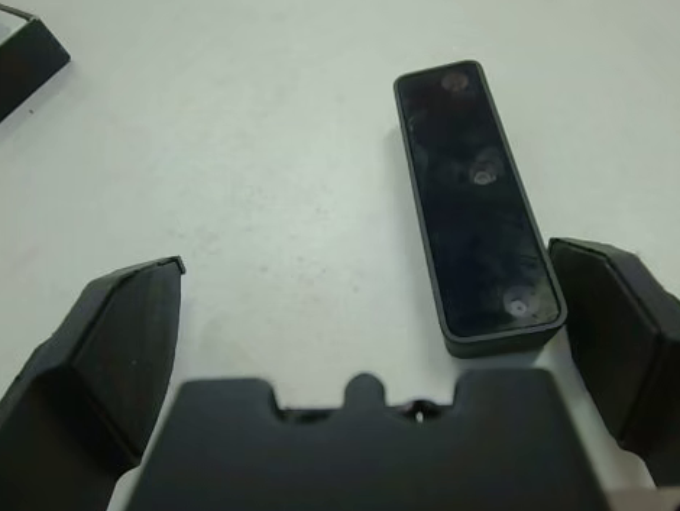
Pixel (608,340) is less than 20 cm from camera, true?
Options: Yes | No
Yes
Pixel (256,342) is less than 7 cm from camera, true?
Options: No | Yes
No
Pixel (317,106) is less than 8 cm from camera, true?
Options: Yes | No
No
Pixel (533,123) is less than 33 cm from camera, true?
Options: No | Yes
Yes
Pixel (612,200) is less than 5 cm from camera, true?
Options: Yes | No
No
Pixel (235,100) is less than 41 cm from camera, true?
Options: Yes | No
Yes
